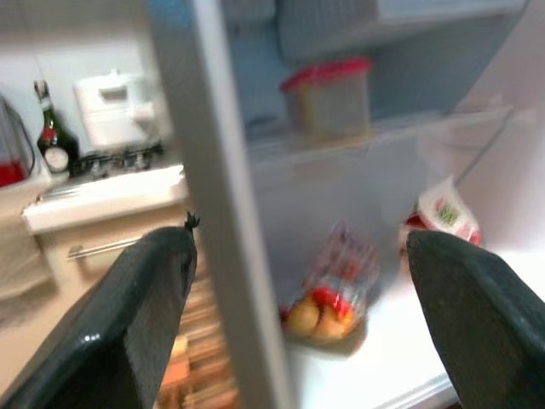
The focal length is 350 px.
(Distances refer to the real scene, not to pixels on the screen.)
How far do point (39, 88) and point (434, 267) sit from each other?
107.1cm

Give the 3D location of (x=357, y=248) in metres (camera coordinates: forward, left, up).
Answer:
(0.374, -0.088, -0.048)

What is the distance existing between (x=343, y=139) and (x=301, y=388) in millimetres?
223

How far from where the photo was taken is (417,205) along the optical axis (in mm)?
370

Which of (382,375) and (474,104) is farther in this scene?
(474,104)

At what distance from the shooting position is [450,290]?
3.06 inches

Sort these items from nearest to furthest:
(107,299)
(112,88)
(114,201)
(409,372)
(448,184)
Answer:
(107,299) → (409,372) → (448,184) → (114,201) → (112,88)

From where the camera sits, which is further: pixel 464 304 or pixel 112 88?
pixel 112 88

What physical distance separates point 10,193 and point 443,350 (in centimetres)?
84.6

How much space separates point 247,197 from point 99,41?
36.76 inches

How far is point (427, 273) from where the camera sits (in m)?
0.090

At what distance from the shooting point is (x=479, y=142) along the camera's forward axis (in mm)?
428

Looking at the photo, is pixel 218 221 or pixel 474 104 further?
pixel 474 104

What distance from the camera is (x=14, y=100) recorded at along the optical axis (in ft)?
2.908

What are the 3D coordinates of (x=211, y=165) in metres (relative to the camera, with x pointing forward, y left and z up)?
(0.179, 0.033, 0.020)

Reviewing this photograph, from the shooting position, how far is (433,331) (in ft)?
0.288

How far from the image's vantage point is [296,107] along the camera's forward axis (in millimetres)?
314

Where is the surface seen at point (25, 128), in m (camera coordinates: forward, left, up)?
(0.908, 0.666, 0.203)

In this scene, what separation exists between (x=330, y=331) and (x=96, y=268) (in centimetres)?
45.8

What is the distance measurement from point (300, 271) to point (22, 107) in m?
0.920

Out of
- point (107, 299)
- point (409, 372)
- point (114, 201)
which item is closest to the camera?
point (107, 299)

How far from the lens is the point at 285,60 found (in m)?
0.504

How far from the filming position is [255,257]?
20.0cm
